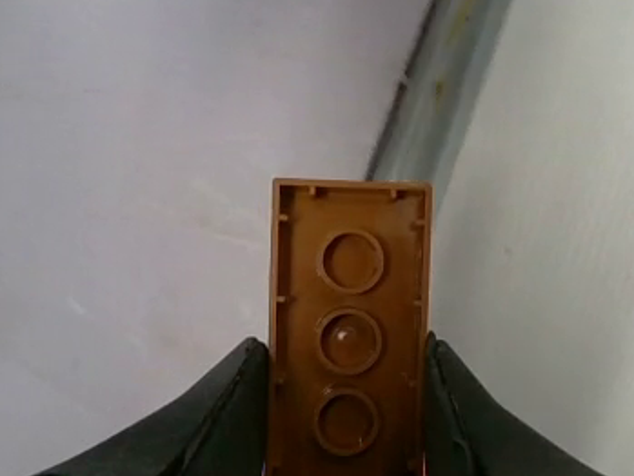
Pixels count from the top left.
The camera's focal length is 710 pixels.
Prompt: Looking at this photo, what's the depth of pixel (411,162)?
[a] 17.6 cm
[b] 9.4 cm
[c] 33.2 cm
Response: c

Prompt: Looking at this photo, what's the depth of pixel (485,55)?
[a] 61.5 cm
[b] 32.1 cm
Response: b

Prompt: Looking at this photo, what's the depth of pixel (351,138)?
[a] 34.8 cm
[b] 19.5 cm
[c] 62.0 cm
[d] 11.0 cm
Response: a

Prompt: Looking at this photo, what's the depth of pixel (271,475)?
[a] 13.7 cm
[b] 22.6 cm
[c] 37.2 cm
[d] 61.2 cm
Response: a

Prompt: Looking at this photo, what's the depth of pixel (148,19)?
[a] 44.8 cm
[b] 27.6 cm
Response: a

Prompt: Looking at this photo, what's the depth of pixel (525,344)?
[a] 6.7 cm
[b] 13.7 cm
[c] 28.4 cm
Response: c

